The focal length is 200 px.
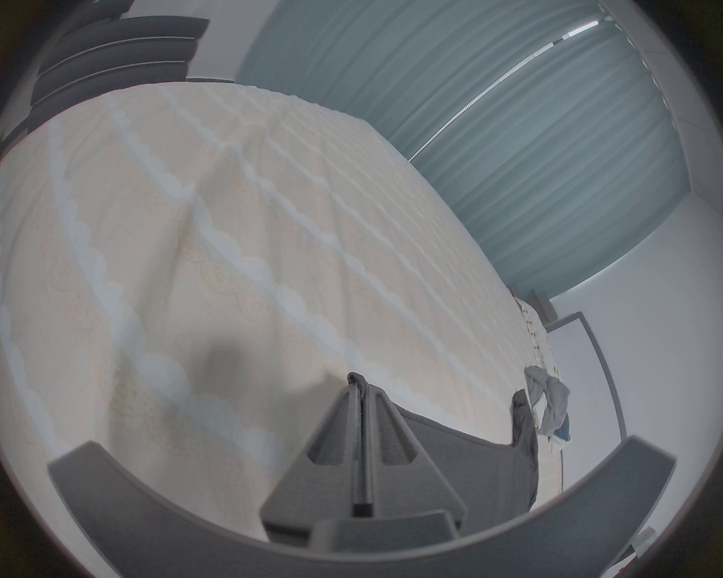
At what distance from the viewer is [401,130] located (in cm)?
101.8

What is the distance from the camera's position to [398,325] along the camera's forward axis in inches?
7.38

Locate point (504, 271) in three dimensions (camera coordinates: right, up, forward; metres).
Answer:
(1.181, 0.146, 1.395)

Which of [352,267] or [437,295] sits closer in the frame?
[352,267]

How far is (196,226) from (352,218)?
0.167 metres

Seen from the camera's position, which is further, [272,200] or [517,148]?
[517,148]

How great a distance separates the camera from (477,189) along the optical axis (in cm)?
109.8

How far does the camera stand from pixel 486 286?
1.968 feet

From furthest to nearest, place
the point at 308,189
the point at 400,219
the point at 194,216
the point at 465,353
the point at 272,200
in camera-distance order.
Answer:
the point at 400,219 > the point at 465,353 > the point at 308,189 > the point at 272,200 > the point at 194,216

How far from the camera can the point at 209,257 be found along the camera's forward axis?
0.100 meters

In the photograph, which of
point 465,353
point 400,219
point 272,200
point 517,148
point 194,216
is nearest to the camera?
point 194,216

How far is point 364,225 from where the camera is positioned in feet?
0.782

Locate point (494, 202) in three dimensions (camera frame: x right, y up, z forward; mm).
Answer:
(908, 587, 1110)

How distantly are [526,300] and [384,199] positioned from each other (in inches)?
75.52

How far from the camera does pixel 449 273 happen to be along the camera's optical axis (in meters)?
0.368

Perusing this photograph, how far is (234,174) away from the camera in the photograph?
140mm

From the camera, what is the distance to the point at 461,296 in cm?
35.5

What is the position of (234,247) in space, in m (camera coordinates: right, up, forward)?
(-0.085, 0.028, 0.115)

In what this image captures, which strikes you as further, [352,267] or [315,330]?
[352,267]

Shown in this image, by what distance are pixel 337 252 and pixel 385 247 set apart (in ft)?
0.286

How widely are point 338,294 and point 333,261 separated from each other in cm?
3.3

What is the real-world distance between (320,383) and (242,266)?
3.49 inches

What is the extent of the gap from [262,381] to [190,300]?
58 mm
